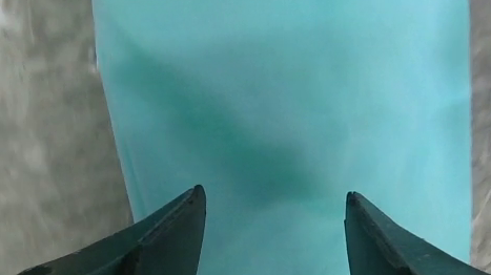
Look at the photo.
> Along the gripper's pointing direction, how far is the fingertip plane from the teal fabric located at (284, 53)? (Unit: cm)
Estimated 8.9 cm.
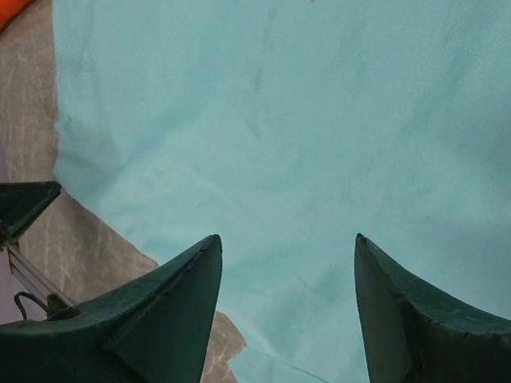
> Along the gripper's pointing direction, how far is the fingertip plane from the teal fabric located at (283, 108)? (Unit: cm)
Estimated 13.3 cm.
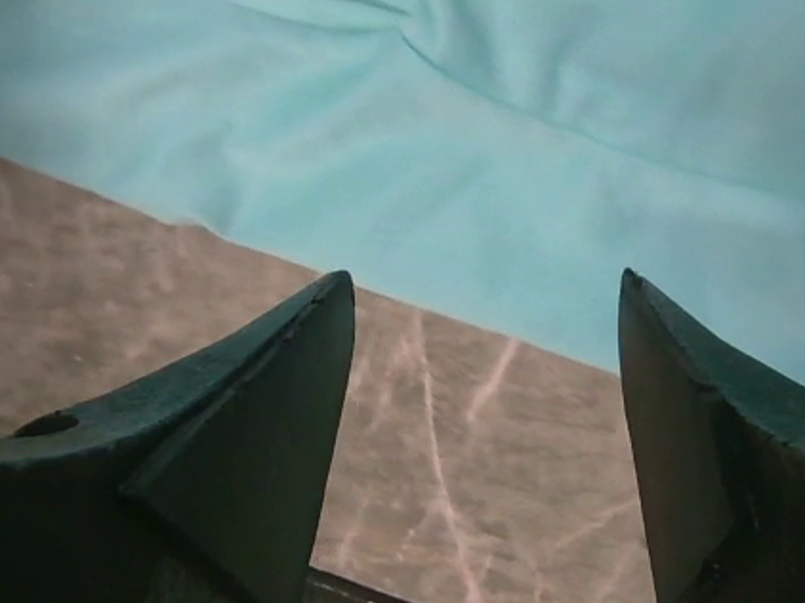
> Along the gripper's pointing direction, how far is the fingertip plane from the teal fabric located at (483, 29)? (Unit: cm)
Estimated 11.7 cm.
